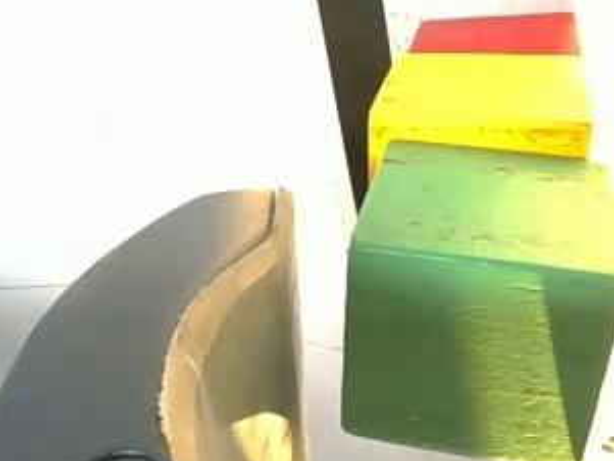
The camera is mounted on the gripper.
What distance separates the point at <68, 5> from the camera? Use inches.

Roughly 9.6 in.

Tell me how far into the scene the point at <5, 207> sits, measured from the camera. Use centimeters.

Around 28.6 cm.

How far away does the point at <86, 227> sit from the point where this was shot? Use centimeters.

It's 28.2 cm away.

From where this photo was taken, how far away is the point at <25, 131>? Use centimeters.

26.9 cm.

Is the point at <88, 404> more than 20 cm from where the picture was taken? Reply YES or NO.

NO.

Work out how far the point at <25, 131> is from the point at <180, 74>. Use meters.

Roughly 0.063 m in a straight line.

